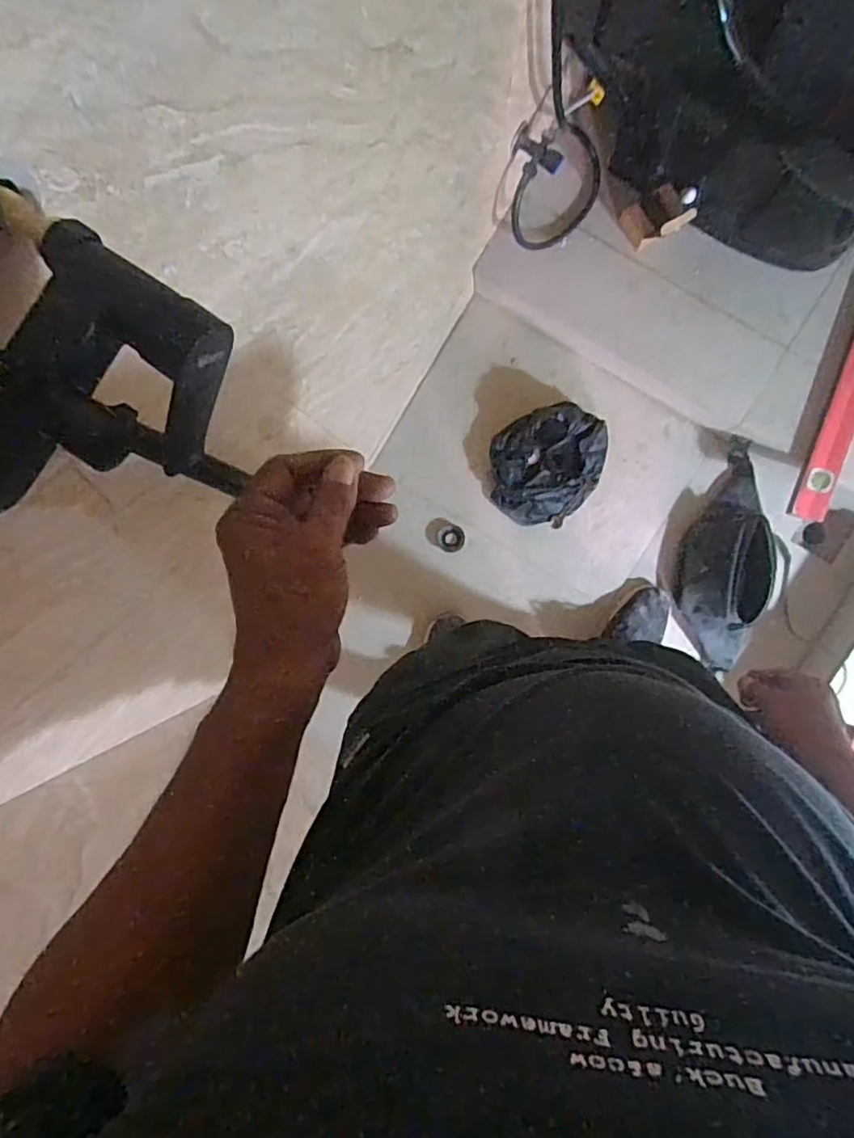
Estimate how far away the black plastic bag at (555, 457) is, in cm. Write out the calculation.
Edge pixels: (557, 402), (557, 528)
Real span ≈ 27.0 cm
Apparent span = 528 − 402 = 126 px
Focal length ≈ 620 px
Distance from the camera = focal length × real span / apparent span = 620 × 27.0 / 126 = 132.9 cm
